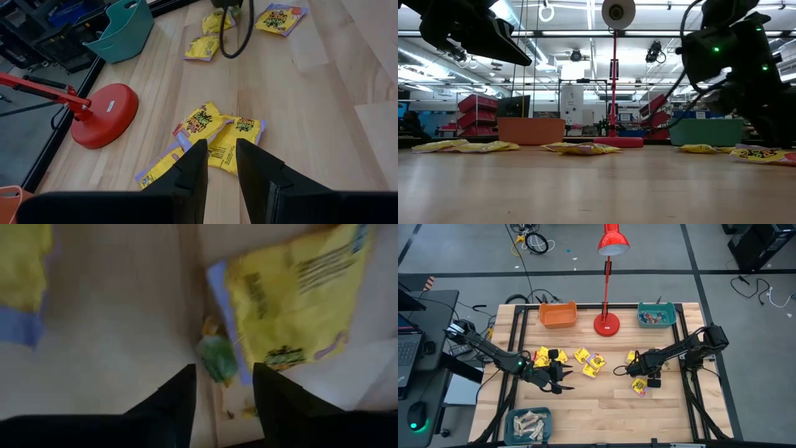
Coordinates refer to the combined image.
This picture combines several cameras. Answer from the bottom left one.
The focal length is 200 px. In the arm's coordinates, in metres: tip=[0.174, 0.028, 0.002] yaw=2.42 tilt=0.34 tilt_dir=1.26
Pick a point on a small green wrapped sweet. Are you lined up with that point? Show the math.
Small green wrapped sweet: pixel (218, 358)
Going straight down, the gripper lands at: (219, 367)
Error right in the image ~ 0.000 m
Error up in the image ~ 0.006 m
Image right, in the arm's axes = (cos(yaw), sin(yaw)) = (cos(2.42), sin(2.42)) = (-0.751, 0.661)
Image up, in the arm's axes = (-sin(yaw), cos(yaw)) = (-0.661, -0.751)
Move = error right * image right + error up * image up = 0.000 * (-0.751, 0.661) + 0.006 * (-0.661, -0.751) = (-0.004, -0.005) m
Target = tip + move = (0.174, 0.028) + (-0.004, -0.005) = (0.170, 0.023) m
Distance to move = sqrt((-0.004)**2 + (-0.005)**2) = 0.006 m
Lined up (within 0.02 m)? 0.006 < 0.02, so yes
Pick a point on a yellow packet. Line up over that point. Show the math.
Yellow packet: pixel (292, 297)
Going straight down, the gripper lands at: (219, 367)
Error right in the image ~ 0.033 m
Error up in the image ~ 0.038 m
Image right, in the arm's axes = (cos(yaw), sin(yaw)) = (cos(2.42), sin(2.42)) = (-0.751, 0.661)
Image up, in the arm's axes = (-sin(yaw), cos(yaw)) = (-0.661, -0.751)
Move = error right * image right + error up * image up = 0.033 * (-0.751, 0.661) + 0.038 * (-0.661, -0.751) = (-0.050, -0.007) m
Target = tip + move = (0.174, 0.028) + (-0.050, -0.007) = (0.124, 0.021) m
Distance to move = sqrt((-0.050)**2 + (-0.007)**2) = 0.050 m
Lined up before the move (within 0.02 m)? 0.050 >= 0.02, so no
